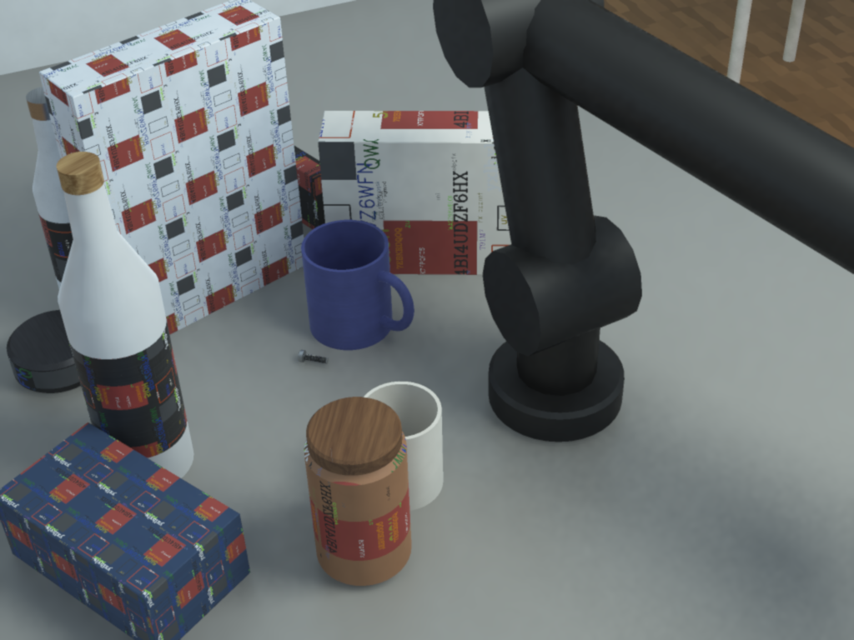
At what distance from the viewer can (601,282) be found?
1008 mm

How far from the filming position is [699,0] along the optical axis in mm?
3262

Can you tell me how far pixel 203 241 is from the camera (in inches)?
46.31

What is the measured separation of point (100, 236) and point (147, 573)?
24.4 cm

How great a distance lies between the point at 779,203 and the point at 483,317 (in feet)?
1.417

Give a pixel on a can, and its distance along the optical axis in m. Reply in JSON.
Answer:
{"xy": [42, 354], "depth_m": 1.136}

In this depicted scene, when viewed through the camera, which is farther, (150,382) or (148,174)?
(148,174)

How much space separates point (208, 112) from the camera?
110.7 cm

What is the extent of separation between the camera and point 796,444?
3.532 feet

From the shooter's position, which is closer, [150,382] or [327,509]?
[327,509]

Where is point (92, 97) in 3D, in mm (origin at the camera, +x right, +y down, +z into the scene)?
(-271, -180, 1020)

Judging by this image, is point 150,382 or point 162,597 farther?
point 150,382

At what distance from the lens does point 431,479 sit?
3.349ft

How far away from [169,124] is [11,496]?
0.341 meters

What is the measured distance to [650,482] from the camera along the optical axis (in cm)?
104.8

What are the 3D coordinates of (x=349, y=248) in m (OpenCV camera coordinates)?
(-0.073, -0.068, 1.202)

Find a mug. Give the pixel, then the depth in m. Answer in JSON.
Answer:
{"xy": [351, 293], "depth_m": 1.140}

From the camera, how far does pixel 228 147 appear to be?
1141 millimetres

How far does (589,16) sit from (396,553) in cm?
42.3
